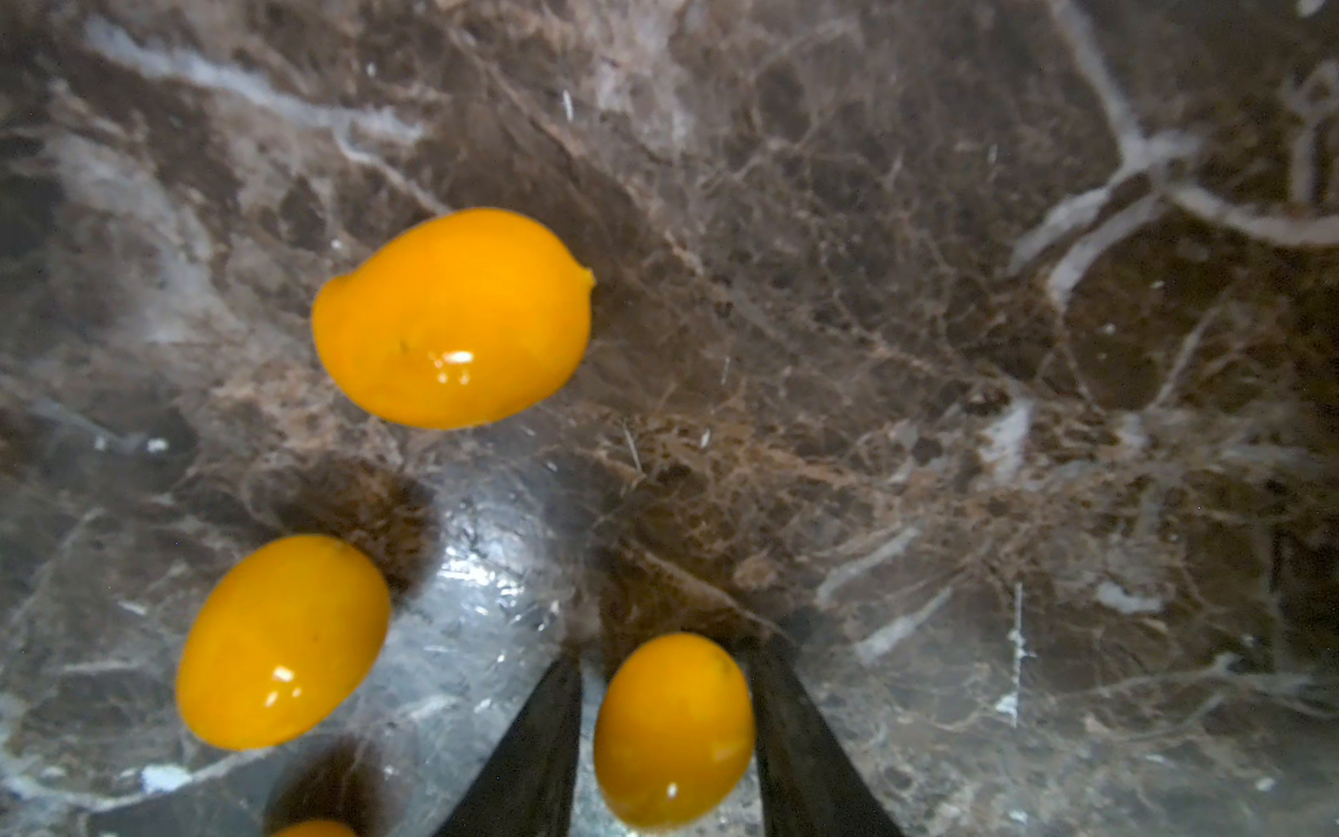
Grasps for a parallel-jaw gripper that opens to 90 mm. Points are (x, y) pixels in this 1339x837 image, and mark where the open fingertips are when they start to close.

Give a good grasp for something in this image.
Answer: [[405, 155], [547, 467]]

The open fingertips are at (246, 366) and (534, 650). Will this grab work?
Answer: No

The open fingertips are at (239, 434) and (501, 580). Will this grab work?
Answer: No

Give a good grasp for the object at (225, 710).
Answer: [[188, 546], [441, 677]]

